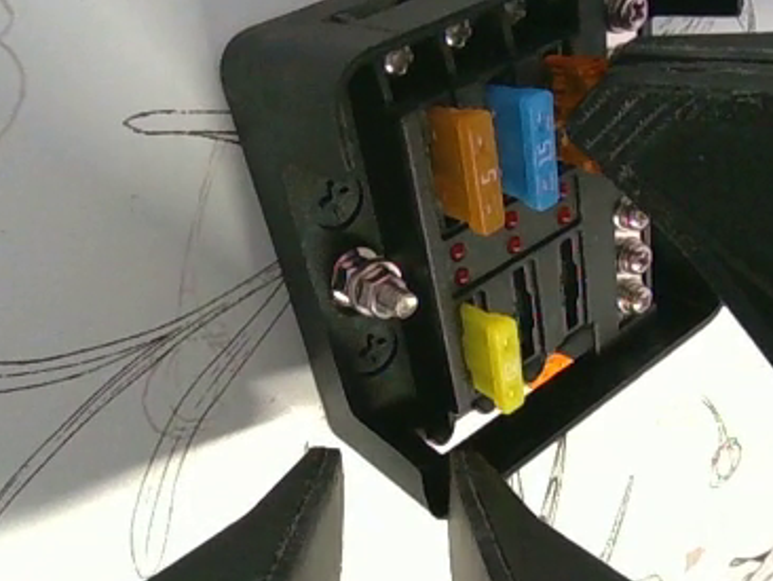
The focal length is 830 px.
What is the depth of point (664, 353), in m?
0.17
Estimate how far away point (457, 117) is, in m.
0.12
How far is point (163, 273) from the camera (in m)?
0.13
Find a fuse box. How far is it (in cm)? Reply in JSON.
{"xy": [288, 132], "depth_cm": 11.8}
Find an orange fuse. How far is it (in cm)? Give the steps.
Location: (465, 165)
Edges: (457, 108), (473, 231)
Apparent span = √((473 - 457)² + (231 - 108)²) = 124 px
Real span ≈ 1.9 cm
Distance from the camera = focal length · real span / apparent span = 830 · 1.9 / 124 = 12.7 cm
